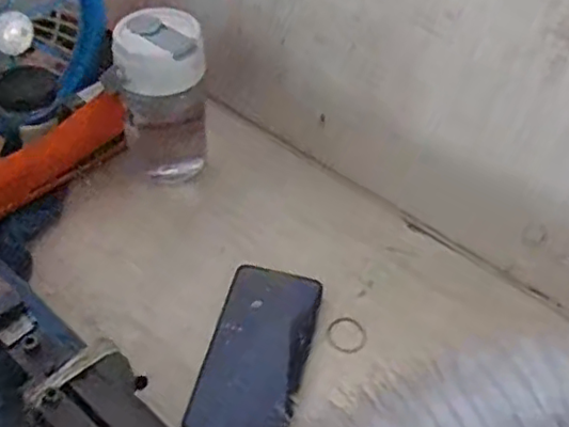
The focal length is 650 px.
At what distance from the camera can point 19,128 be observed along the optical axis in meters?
0.559

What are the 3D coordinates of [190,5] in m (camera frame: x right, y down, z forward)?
(-0.096, -0.210, 0.654)

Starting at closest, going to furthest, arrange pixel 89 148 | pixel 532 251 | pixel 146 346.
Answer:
1. pixel 146 346
2. pixel 532 251
3. pixel 89 148

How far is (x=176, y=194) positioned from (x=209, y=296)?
12.6 cm

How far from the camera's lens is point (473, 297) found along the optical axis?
56.4 cm

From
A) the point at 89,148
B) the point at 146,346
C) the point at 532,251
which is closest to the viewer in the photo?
the point at 146,346

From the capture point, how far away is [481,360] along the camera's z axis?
41.9 cm

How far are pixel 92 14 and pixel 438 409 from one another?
19.38 inches

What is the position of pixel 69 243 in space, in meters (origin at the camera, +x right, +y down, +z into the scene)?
(-0.197, 0.028, 0.574)

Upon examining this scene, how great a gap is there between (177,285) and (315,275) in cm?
12.1

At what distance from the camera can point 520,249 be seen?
1.846 ft

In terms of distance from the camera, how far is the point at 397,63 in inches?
22.23

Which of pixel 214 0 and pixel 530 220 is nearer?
pixel 530 220

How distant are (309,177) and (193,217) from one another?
125 millimetres

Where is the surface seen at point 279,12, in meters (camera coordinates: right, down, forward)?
(-0.006, -0.184, 0.602)

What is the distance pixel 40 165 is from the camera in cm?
58.9

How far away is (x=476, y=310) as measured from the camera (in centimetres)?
55.5

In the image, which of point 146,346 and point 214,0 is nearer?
point 146,346

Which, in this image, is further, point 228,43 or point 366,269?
point 228,43

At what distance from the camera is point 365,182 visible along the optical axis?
0.642 metres

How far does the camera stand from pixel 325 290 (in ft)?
1.853

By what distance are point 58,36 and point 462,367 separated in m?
0.544

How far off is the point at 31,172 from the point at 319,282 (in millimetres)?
286
